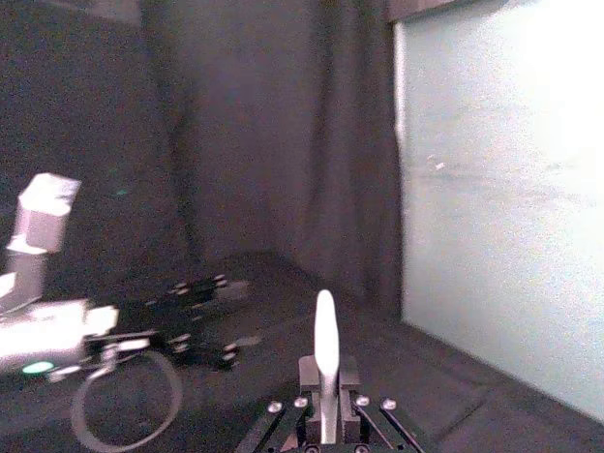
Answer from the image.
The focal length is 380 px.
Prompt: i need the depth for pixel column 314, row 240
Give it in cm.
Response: 92.5cm

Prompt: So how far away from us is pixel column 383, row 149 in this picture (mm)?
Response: 853mm

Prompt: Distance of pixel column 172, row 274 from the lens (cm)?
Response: 80.8cm

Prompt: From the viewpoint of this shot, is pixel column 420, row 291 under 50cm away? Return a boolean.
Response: False

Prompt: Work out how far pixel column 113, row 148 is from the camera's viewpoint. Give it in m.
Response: 0.710m

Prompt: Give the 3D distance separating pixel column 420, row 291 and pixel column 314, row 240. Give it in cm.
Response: 28.7cm

